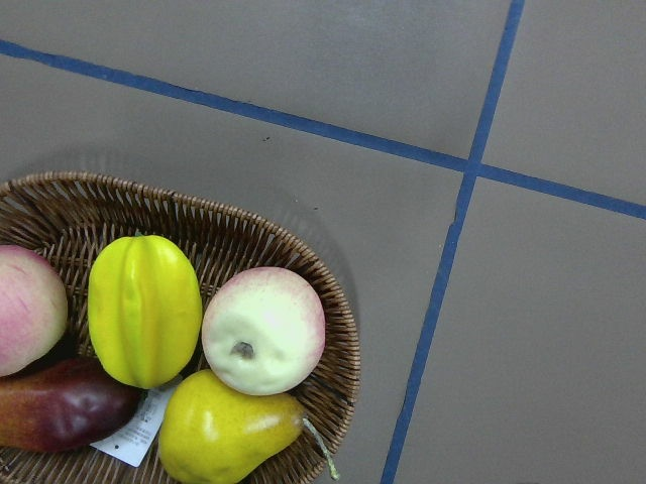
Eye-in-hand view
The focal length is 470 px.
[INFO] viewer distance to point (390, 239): 36.3 cm.
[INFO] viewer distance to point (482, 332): 36.9 cm.
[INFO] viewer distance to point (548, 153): 36.1 cm.
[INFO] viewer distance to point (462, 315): 36.8 cm.
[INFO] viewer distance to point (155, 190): 31.3 cm.
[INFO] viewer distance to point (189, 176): 35.7 cm.
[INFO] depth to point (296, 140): 35.7 cm.
